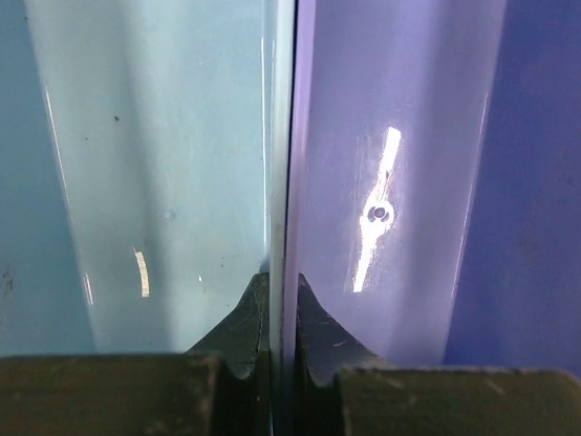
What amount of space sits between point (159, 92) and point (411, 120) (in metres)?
0.097

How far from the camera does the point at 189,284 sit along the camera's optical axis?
0.588 ft

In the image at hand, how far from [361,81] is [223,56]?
0.051m

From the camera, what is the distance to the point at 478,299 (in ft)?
0.589

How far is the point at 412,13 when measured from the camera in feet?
0.493

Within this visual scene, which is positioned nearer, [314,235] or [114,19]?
[114,19]

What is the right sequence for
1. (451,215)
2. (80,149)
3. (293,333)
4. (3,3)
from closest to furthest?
(293,333) < (3,3) < (80,149) < (451,215)

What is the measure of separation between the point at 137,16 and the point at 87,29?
19 mm

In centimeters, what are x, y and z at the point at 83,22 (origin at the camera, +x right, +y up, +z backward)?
(-7.3, 6.9, -14.4)

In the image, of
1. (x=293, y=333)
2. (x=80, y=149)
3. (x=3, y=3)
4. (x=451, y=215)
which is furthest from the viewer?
(x=451, y=215)

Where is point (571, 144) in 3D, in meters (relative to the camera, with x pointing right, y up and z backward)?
(0.095, 0.025, -0.140)

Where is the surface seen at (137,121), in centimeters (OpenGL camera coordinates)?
(-5.8, 3.7, -15.5)

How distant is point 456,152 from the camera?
0.169 metres

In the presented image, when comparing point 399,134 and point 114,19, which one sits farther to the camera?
point 399,134

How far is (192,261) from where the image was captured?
6.91 inches

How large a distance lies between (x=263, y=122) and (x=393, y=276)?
89mm

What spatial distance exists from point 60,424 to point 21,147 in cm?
14.1

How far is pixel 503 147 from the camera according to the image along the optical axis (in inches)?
6.36

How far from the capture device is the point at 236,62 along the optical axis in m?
0.149

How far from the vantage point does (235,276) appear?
17.8cm

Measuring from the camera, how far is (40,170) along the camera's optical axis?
0.493 feet

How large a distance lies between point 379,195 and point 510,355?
8.5 centimetres

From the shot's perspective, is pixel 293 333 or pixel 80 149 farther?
pixel 80 149
